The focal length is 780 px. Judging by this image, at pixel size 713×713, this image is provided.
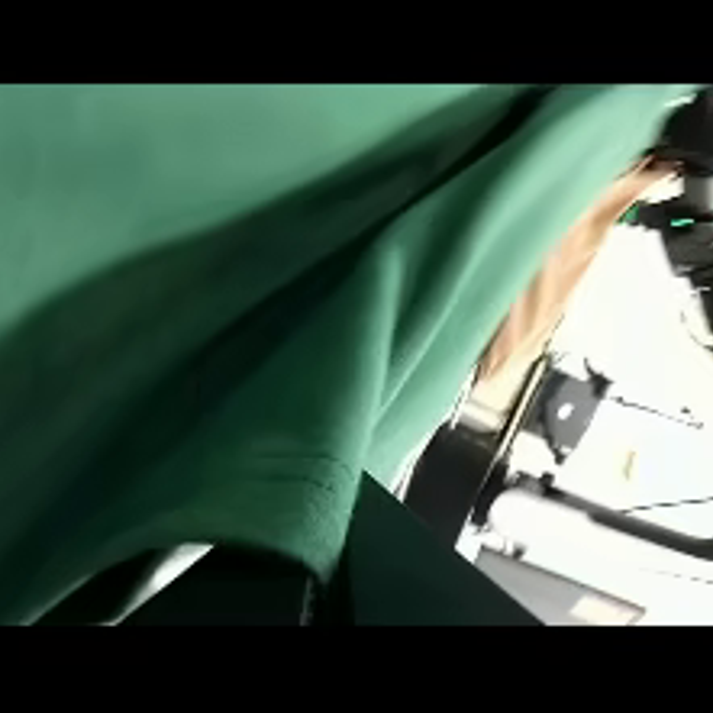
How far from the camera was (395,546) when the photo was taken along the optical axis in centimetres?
13.0

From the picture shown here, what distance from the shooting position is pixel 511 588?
5.957 ft

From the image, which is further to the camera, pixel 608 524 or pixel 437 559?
pixel 608 524

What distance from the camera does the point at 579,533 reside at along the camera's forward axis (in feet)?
2.673

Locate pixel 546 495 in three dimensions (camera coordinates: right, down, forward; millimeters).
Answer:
(200, 146, 821)

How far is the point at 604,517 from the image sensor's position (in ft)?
2.719

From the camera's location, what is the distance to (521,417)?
333.6cm

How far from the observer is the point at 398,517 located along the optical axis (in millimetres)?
139

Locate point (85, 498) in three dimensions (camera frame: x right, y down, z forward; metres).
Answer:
(-0.046, 0.024, 0.130)

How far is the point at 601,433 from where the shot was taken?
3.478m

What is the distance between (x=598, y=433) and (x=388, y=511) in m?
3.520

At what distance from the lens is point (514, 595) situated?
180.8 centimetres

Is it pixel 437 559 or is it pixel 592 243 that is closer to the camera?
pixel 437 559

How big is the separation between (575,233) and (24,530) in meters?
0.844

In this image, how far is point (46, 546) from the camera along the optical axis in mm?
134

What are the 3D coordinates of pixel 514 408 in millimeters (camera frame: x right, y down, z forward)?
(664, 218, 3279)

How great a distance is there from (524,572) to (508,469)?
3.524 ft

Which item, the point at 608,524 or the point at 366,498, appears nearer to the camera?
the point at 366,498

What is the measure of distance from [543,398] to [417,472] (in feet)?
8.851

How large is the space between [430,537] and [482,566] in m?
1.785

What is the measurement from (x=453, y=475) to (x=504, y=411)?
9.018ft
